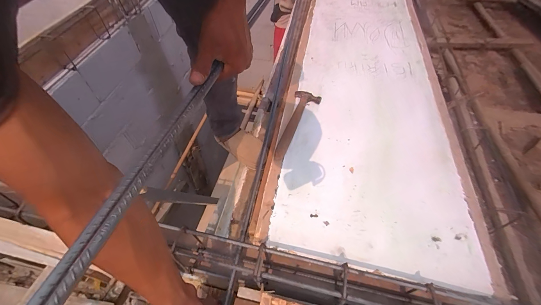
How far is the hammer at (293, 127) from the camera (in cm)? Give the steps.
Edge pixels: (305, 91), (281, 159)
Actual size parallel to the image plane: about 22.7 cm
Size in the image = sqrt((305 - 281)^2 + (159 - 91)^2) = 72 px
Focal length: about 250 px
Depth = focal length * actual size / size in the image = 250 * 22.7 / 72 = 78.8 cm
